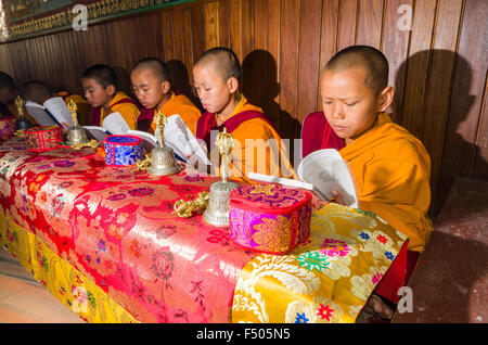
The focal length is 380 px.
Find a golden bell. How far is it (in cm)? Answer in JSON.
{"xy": [162, 151], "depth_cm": 97.7}
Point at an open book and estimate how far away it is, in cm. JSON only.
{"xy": [329, 175], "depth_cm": 85.5}
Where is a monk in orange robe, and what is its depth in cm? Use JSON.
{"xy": [379, 154], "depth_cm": 94.5}
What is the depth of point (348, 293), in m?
0.558
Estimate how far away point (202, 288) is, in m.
0.627
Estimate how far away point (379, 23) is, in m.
1.207
